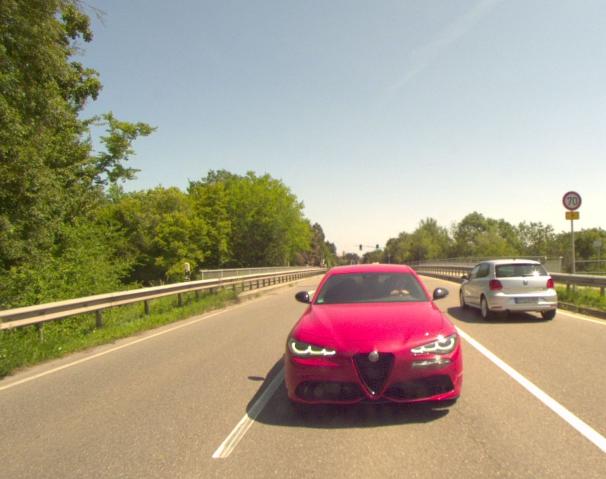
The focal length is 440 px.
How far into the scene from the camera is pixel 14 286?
10.7 meters

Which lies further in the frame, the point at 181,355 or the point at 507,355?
the point at 181,355

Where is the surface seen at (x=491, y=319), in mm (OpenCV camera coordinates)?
(4974, 2080, 10790)

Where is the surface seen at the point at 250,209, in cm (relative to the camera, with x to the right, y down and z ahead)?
(-656, -412, 6311)

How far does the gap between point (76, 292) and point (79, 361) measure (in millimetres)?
4729

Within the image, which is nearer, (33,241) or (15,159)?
(15,159)

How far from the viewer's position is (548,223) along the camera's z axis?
2595 inches

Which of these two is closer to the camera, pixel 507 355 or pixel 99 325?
pixel 507 355

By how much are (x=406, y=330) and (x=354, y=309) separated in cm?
211

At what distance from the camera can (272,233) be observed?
62919 mm

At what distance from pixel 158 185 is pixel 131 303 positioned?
59.8 m

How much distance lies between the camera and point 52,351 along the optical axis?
7.99 m

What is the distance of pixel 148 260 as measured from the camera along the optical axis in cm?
5169

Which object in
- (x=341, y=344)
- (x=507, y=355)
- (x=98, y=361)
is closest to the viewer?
(x=341, y=344)

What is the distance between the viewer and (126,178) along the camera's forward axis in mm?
24021

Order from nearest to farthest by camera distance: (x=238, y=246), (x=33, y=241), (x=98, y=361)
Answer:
(x=98, y=361), (x=33, y=241), (x=238, y=246)

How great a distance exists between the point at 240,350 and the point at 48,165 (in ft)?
31.1

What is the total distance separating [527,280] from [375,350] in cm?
561

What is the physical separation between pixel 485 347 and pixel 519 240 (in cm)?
6335

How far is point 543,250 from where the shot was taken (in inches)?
2638

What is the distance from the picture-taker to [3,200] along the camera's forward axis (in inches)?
527

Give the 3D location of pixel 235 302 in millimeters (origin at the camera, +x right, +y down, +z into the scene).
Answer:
(-2377, 2430, 17143)

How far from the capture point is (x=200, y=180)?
74.0 metres
